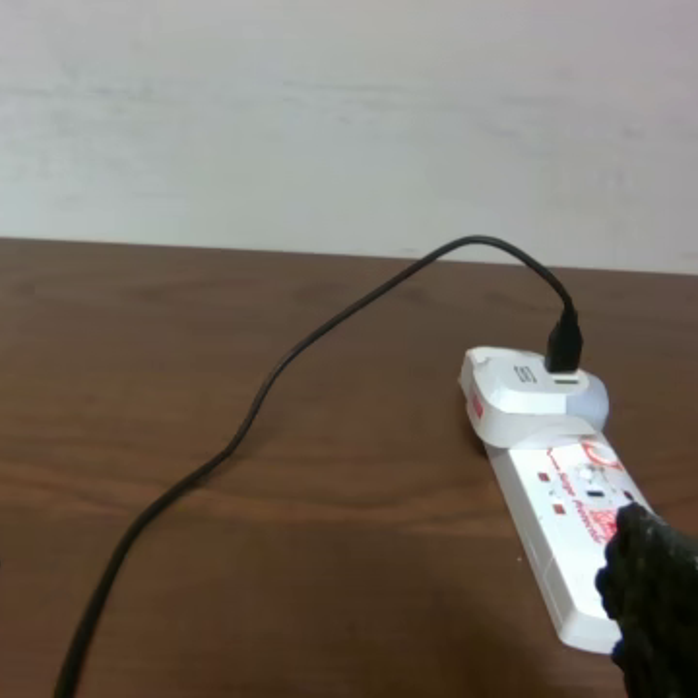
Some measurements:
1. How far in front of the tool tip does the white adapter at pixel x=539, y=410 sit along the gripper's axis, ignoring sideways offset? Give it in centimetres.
21.2 centimetres forward.
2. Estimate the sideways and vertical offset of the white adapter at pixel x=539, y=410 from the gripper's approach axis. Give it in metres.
It's 0.135 metres right and 0.094 metres down.
